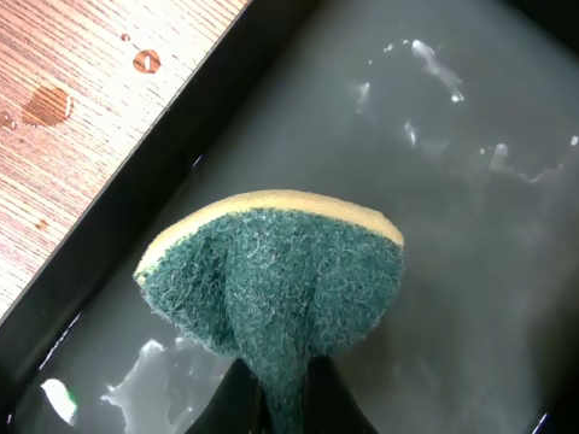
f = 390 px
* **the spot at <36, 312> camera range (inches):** 4.6
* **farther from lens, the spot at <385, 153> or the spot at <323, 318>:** spot at <385, 153>
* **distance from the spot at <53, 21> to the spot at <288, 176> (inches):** 4.4
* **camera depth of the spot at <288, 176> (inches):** 6.0
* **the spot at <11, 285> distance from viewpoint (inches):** 5.7
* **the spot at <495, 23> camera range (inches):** 6.4
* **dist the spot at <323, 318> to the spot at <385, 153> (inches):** 3.5
